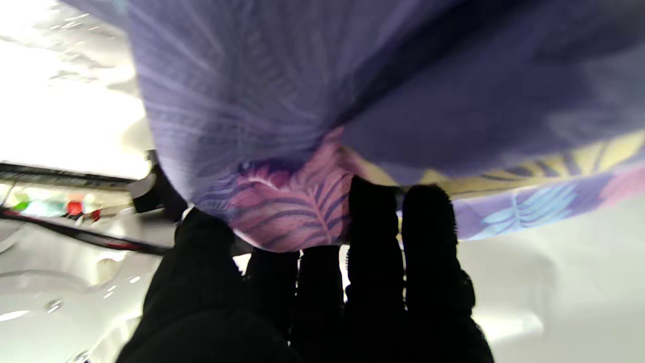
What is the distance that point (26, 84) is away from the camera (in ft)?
0.86

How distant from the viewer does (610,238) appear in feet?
1.68

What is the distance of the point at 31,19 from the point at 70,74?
72 mm

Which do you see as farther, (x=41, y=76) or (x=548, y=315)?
(x=548, y=315)

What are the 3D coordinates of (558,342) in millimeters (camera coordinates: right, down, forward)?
(451, 308, 519)

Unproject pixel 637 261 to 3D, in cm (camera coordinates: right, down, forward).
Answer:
(55.8, 14.1, 48.7)

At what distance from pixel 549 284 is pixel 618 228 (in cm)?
15.6

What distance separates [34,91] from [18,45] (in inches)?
3.36

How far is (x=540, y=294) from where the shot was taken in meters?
0.56

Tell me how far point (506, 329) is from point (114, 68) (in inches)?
30.16

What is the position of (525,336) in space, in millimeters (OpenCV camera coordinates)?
(410, 313, 550)

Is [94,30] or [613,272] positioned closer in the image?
[94,30]

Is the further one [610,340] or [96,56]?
[610,340]

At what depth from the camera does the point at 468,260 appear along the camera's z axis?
2.041ft

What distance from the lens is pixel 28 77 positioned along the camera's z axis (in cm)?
25.1

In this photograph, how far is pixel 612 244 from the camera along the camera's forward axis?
51.0 centimetres

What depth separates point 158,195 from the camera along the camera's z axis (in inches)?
7.60

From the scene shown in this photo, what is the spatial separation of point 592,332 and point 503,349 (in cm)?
15.5

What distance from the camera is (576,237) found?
54.2 cm

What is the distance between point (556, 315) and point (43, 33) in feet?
2.72

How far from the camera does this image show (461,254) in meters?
0.63
